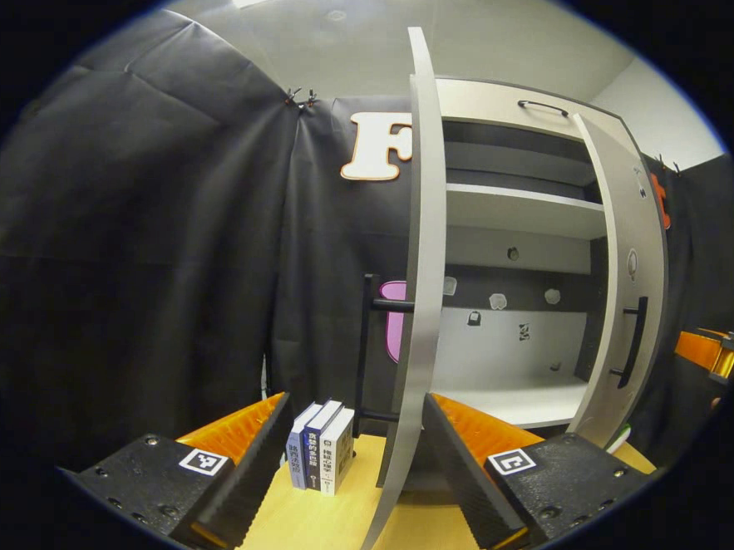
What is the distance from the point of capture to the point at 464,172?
626 millimetres

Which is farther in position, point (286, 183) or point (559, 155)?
point (286, 183)

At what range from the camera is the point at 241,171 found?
1.678 ft

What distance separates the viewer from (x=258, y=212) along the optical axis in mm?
600

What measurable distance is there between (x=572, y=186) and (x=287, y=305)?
0.877m

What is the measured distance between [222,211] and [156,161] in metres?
0.200

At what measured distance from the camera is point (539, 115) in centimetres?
33.8

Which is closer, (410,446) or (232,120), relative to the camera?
(410,446)

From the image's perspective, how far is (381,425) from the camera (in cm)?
69.2

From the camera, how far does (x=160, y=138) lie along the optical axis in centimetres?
27.3

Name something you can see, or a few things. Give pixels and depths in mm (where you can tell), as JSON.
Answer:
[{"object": "wooden tabletop", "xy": [319, 526]}, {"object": "grey cabinet", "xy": [518, 210], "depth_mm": 450}]

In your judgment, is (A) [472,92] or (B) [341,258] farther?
(B) [341,258]

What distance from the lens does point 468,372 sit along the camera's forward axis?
2.002ft

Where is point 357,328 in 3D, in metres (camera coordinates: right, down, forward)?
(-0.024, 0.161, 0.688)

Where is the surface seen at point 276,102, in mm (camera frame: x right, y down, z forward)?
(-264, -588, 602)

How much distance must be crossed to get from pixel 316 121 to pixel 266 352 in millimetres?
832

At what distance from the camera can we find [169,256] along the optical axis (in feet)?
1.181

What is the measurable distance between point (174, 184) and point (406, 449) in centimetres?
50.7
